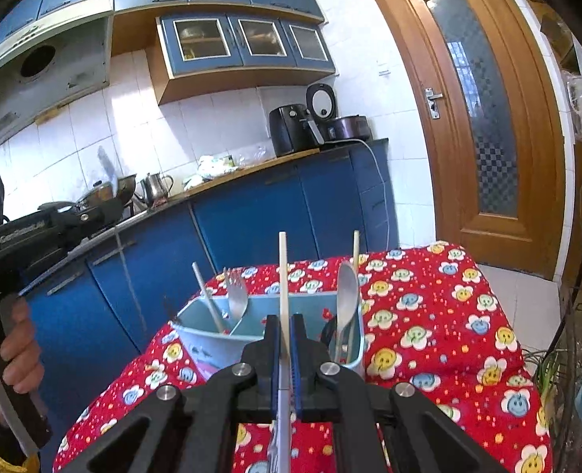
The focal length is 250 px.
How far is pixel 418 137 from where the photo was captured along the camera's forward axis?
1218 millimetres

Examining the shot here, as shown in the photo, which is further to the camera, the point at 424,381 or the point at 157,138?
the point at 157,138

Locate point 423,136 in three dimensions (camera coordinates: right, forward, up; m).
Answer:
(0.769, 1.192, 0.596)

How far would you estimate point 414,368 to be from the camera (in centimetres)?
21.3

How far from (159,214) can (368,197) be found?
3.521ft

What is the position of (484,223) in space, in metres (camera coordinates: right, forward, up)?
(1.104, 1.074, 0.104)

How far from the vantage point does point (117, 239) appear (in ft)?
1.927

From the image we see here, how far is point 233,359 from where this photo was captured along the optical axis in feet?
0.650

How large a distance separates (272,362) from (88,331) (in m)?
0.807

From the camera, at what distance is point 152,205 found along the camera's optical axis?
99.8 centimetres

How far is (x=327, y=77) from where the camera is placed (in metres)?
1.451

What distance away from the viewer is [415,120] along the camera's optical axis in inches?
46.50

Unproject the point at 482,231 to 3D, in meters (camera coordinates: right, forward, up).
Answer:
(1.101, 1.097, 0.058)

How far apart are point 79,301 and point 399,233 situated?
1.786 m

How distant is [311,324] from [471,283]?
0.884 ft

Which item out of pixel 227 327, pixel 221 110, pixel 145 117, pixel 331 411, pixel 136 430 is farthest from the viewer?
pixel 221 110

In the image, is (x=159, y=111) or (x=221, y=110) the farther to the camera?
(x=221, y=110)

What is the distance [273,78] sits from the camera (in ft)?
4.104

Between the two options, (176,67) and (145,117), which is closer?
(176,67)

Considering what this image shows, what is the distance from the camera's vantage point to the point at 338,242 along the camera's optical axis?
1203mm

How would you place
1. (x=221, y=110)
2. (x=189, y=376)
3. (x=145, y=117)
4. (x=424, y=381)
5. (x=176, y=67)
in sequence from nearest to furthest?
(x=424, y=381) < (x=189, y=376) < (x=176, y=67) < (x=145, y=117) < (x=221, y=110)

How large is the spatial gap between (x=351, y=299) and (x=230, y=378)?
14.6 centimetres

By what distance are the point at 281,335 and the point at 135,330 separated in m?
0.761
